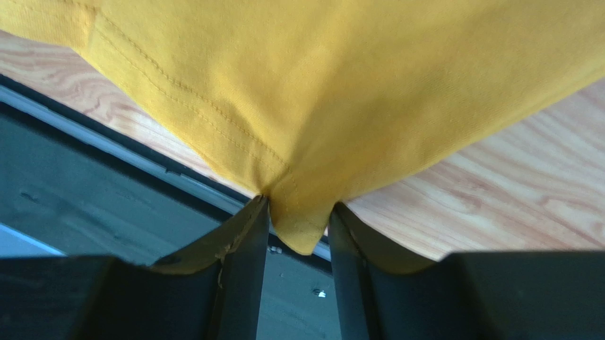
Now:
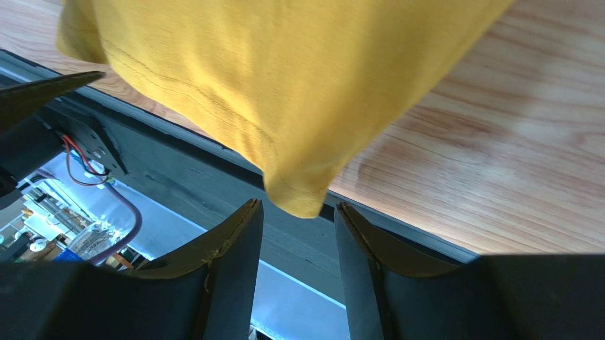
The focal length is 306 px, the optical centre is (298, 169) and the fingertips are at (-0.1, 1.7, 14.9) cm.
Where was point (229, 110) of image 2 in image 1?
[247, 133]
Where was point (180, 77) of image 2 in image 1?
[196, 88]
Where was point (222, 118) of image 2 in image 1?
[236, 140]
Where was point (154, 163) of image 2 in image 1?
[46, 179]
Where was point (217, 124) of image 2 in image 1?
[226, 146]
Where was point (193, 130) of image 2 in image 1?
[147, 145]
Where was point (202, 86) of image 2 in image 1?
[220, 102]
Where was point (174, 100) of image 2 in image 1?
[174, 113]
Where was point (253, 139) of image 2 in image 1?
[265, 166]
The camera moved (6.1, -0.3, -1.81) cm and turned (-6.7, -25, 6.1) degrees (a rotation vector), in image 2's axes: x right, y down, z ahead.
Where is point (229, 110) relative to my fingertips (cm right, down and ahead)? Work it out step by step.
In image 1: (247, 133)
Lens distortion: small
With the camera's turn undone = (247, 133) rotated by (6.7, 25, -6.1) degrees = (378, 93)
Disparity in x = 378 - 229 = 149 px
Pixels from centre = 378 - 298 = 80 px
Depth = (focal length · move right - pixels from centre · move ahead) / disparity = (306 · 6.1 - 80 · (-1.81)) / 149 = (1866.6 - (-144.8)) / 149 = 2011.4 / 149 = 13.5 cm
Right of the camera = (x - centre x) · depth / focal length = (229 - 298) · 13.5 / 306 = -3.0 cm
Down from the camera = (y - centre y) · depth / focal length = (110 - 169) · 13.5 / 306 = -2.6 cm
From the fingertips = (right, down, depth) - fingertips = (-3.0, -2.6, 13.5) - (-0.1, 1.7, 14.9) = (-2.9, -4.3, -1.4) cm
Between the fingers? no
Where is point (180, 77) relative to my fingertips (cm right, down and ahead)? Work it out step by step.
In image 1: (196, 88)
Lens distortion: small
With the camera's turn undone = (196, 88) rotated by (6.7, 25, -6.1) degrees = (322, 57)
Disparity in x = 322 - 180 = 142 px
Pixels from centre = 322 - 298 = 24 px
Depth = (focal length · move right - pixels from centre · move ahead) / disparity = (306 · 6.1 - 24 · (-1.81)) / 142 = (1866.6 - (-43.44)) / 142 = 1910.04 / 142 = 13.5 cm
Right of the camera = (x - centre x) · depth / focal length = (180 - 298) · 13.5 / 306 = -5.2 cm
Down from the camera = (y - centre y) · depth / focal length = (77 - 169) · 13.5 / 306 = -4.1 cm
From the fingertips = (right, down, depth) - fingertips = (-5.2, -4.1, 13.5) - (-0.1, 1.7, 14.9) = (-5.1, -5.8, -1.4) cm
Between the fingers? no
